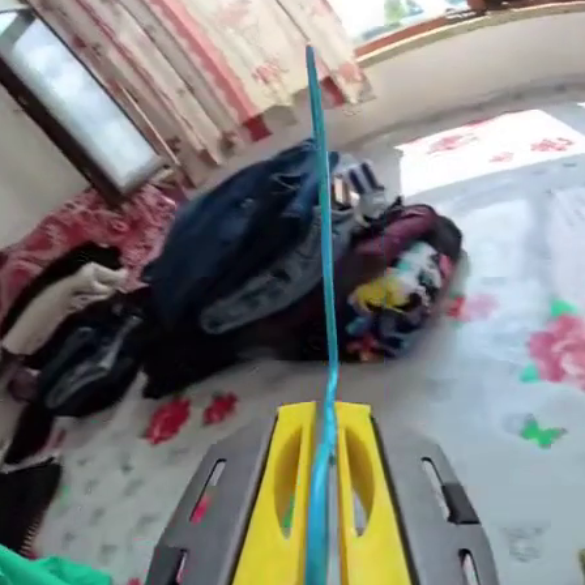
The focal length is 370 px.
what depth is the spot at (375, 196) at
Approximately 0.605 metres.
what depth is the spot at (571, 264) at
Approximately 0.566 metres.
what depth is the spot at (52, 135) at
Approximately 1.627 metres.
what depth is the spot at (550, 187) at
Approximately 0.810 metres.
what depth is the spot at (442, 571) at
Approximately 0.052 metres.
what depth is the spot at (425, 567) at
Approximately 0.053 metres.
